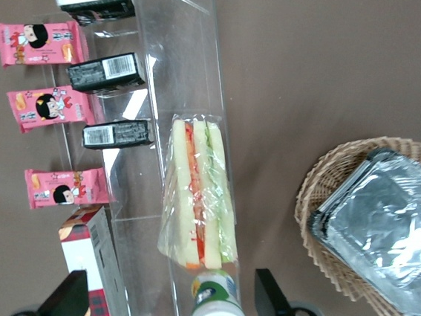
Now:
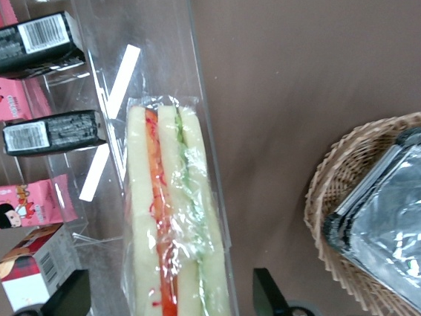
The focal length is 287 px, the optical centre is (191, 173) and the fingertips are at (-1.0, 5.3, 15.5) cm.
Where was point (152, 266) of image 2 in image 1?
[191, 219]
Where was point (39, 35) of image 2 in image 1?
[116, 67]
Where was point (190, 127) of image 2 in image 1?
[214, 136]
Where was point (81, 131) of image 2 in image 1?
[137, 134]
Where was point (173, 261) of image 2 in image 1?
[203, 217]
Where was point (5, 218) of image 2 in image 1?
[62, 196]
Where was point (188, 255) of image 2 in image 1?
[212, 215]
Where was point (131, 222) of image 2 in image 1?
[177, 193]
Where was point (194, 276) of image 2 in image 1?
[215, 228]
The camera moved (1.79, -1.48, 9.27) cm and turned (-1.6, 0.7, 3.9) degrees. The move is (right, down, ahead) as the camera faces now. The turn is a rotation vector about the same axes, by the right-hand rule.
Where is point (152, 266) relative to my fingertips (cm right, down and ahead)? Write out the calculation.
Match in image 1: (191, 219)
Lens distortion: small
Without the rotation = (191, 219) rotated by (1.6, -0.7, -3.9) degrees = (190, 211)
Parallax in y = 211 - 266 = -55 px
Pixels from centre = 211 - 173 = 38 px
Depth = (focal length * move down - pixels from centre * move ahead) / parallax = (287 * (-1.48) - 38 * 9.27) / (-55) = (-424.76 - 352.26) / (-55) = -777.02 / (-55) = 14.1 cm
Right of the camera = (x - centre x) * depth / focal length = (152 - 191) * 14.1 / 287 = -1.9 cm
Down from the camera = (y - centre y) * depth / focal length = (266 - 173) * 14.1 / 287 = 4.6 cm
Offset = (right, down, depth) - fingertips = (-1.9, 4.6, 14.1) - (-1.0, 5.3, 15.5) = (-0.9, -0.7, -1.4) cm
Between the fingers? yes
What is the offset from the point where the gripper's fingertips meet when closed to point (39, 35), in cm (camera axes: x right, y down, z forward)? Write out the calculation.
Match in image 1: (116, 67)
Lens distortion: small
Without the rotation = (116, 67) rotated by (1.6, -0.7, -3.9) degrees = (104, 63)
Parallax in x = 104 - 39 = 65 px
Pixels from centre = 104 - 191 = -87 px
Depth = (focal length * move right - pixels from centre * move ahead) / parallax = (287 * 1.79 - (-87) * 9.27) / 65 = (513.73 - (-806.49)) / 65 = 1320.22 / 65 = 20.3 cm
Right of the camera: about -10.9 cm
Down from the camera: about -9.9 cm
Offset = (right, down, depth) - fingertips = (-10.9, -9.9, 20.3) - (-1.0, 5.3, 15.5) = (-9.9, -15.2, 4.8) cm
Between the fingers? no
